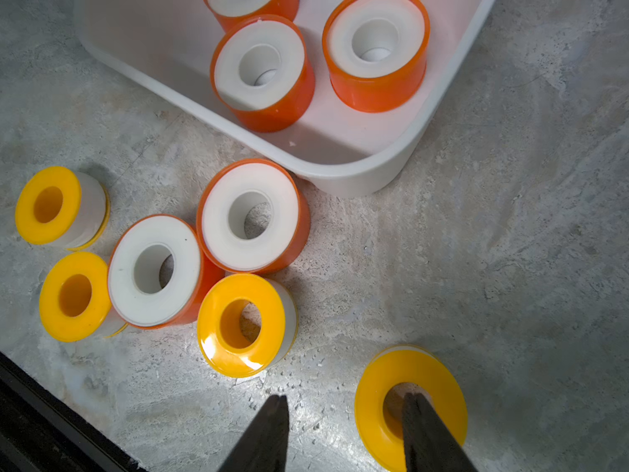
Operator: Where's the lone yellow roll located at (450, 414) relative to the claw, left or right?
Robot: Right, no doubt.
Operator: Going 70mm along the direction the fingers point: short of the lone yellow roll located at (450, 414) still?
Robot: no
